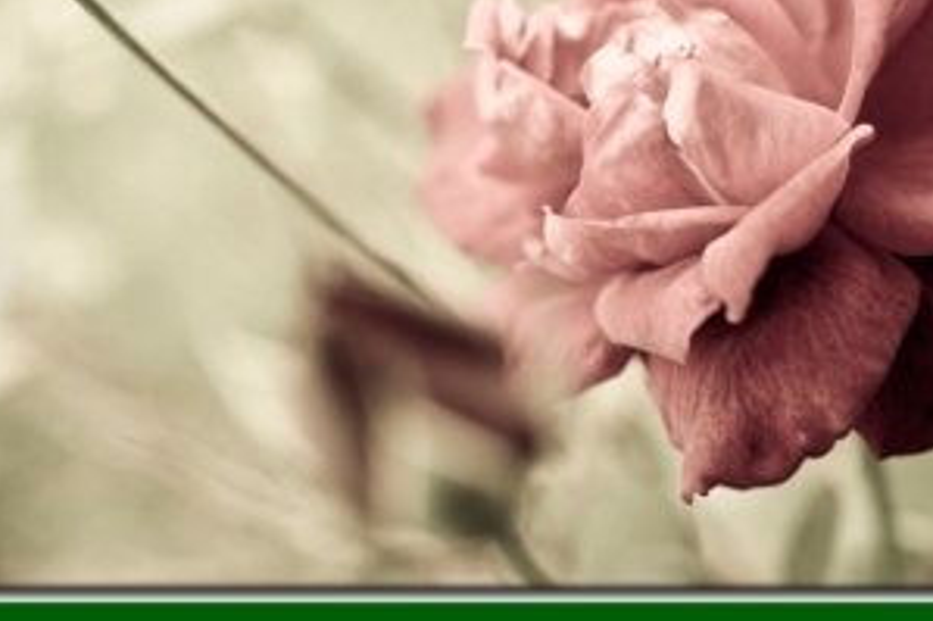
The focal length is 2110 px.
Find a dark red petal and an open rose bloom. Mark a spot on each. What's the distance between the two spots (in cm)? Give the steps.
Dark red petal: at (787, 366), depth ≈ 25.9 cm
Open rose bloom: at (778, 151), depth ≈ 25.9 cm
Difference in the image plane ≈ 2.7 cm
Depth difference = 25.9 - 25.9 = 0.0 cm
Total distance = sqrt(difference in the image plane^2 + depth difference^2) = sqrt(2.7^2 + 0.0^2) = 2.7 cm
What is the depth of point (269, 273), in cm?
34.9
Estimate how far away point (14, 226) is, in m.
0.348
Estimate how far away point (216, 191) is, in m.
0.357
